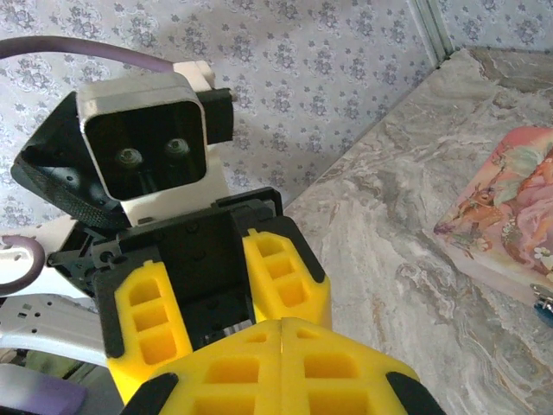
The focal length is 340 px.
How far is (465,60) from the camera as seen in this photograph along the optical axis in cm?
68.0

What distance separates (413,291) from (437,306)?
38mm

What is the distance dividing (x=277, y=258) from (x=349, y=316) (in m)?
0.394

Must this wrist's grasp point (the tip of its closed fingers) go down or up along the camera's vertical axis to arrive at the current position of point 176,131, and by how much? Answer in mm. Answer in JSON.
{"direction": "up", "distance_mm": 65}

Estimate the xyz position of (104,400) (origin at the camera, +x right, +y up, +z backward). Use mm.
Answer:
(-376, -418, -723)

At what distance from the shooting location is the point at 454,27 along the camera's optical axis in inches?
27.61

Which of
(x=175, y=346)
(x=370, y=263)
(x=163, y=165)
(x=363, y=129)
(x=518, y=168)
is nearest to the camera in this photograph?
(x=175, y=346)

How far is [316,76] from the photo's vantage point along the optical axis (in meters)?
0.708

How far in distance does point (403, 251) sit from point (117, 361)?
18.30 inches

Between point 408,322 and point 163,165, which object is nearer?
point 163,165

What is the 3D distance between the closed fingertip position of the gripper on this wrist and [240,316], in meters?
0.095

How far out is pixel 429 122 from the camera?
0.634m

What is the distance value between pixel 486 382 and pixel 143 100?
41.6 cm

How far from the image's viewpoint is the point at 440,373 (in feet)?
1.246

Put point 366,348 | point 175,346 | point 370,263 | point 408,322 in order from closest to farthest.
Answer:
point 366,348 → point 175,346 → point 408,322 → point 370,263

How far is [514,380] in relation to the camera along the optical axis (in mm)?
338

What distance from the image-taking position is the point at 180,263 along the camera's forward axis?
0.161m

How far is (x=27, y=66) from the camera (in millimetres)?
533

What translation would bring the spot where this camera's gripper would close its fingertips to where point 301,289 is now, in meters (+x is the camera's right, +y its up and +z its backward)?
(0.008, 0.004, -0.038)

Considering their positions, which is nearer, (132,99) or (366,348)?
(366,348)

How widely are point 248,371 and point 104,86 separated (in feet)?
0.364

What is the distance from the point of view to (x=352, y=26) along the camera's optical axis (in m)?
0.685

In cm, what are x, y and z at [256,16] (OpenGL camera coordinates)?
(-4.0, 35.2, -61.7)

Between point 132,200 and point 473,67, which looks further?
point 473,67

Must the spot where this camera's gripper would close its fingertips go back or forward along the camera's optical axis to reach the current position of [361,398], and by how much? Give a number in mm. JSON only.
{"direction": "back", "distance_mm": 35}

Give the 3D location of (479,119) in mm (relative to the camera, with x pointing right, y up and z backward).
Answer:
(342, 149, -565)

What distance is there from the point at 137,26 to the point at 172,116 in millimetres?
547
